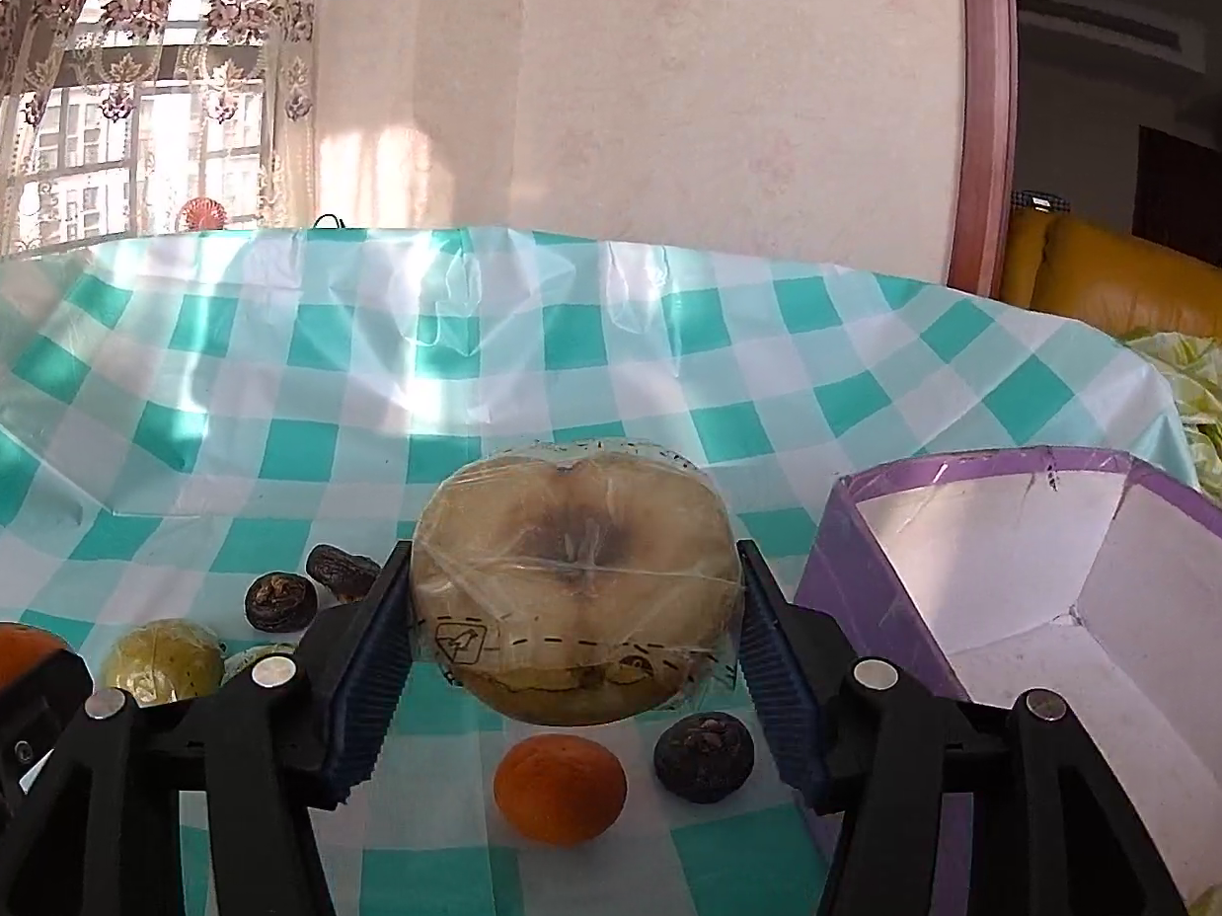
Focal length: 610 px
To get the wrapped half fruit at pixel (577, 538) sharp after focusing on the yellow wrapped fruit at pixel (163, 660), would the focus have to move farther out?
no
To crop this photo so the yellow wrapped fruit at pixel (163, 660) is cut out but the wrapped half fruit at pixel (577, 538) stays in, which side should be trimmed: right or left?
left
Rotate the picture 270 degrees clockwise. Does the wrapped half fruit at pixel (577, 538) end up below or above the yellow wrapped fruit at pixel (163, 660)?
above
